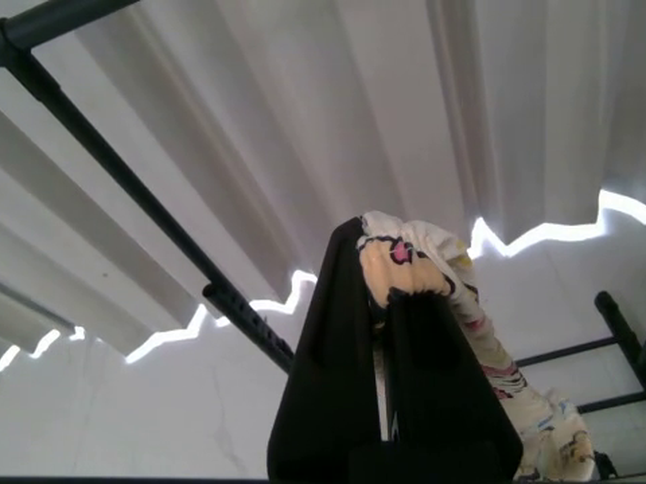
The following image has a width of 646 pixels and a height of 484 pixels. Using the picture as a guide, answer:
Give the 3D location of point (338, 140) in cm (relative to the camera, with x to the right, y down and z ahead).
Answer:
(3.5, -23.0, 99.8)

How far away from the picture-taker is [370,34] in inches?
32.07

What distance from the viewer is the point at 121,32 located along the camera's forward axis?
2.635 feet

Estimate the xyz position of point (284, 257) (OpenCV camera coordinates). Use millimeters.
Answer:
(-117, 49, 1348)

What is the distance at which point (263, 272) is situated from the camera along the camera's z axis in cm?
132.1

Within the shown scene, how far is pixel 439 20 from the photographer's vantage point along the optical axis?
0.80m

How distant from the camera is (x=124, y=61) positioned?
2.726 ft

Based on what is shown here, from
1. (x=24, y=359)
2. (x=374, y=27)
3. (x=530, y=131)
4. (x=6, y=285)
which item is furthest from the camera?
(x=24, y=359)

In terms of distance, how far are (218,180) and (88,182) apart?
29.6cm

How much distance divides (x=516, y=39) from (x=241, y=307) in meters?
0.72

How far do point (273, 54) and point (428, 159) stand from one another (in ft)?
1.45

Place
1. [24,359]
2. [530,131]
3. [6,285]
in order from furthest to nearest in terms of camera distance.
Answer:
[24,359] > [6,285] > [530,131]

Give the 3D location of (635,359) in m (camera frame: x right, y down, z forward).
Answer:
(0.725, 0.273, 0.996)

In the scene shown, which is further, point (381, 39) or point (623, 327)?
point (623, 327)

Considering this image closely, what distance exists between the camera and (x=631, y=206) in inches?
48.59

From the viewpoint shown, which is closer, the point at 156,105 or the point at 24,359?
the point at 156,105

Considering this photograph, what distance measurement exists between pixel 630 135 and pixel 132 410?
1.58 m

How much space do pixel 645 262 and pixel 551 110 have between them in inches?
20.34

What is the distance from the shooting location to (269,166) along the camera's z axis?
1.05 meters

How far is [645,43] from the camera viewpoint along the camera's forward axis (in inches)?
33.87

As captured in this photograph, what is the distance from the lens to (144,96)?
35.06 inches

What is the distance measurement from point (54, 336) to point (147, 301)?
1.781 feet

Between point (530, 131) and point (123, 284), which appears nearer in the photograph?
point (530, 131)
